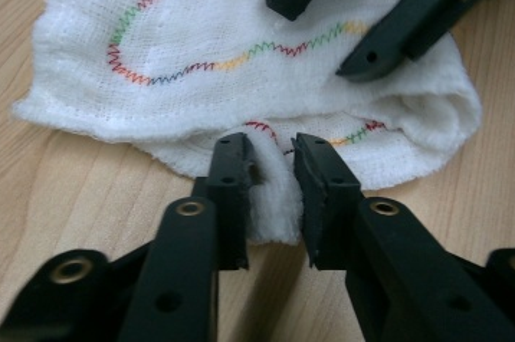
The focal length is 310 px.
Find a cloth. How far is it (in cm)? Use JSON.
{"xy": [169, 72], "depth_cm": 10.8}
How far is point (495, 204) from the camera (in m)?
0.110
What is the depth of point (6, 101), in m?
0.128
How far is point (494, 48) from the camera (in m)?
0.147
